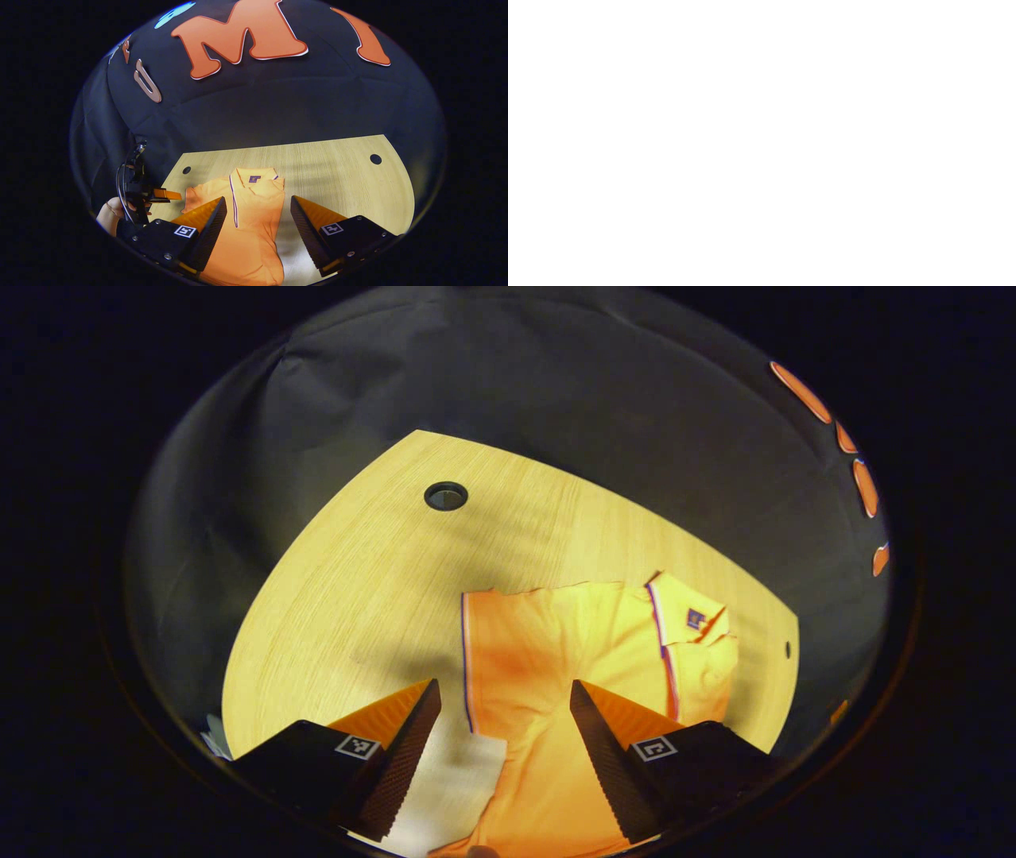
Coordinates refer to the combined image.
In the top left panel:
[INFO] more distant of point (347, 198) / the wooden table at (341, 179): wooden table at (341, 179)
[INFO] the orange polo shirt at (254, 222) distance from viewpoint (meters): 0.290
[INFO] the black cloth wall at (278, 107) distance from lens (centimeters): 39.2
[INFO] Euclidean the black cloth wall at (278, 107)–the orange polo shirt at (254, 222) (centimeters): 39.9
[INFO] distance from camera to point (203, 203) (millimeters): 395
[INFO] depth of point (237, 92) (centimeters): 36.8
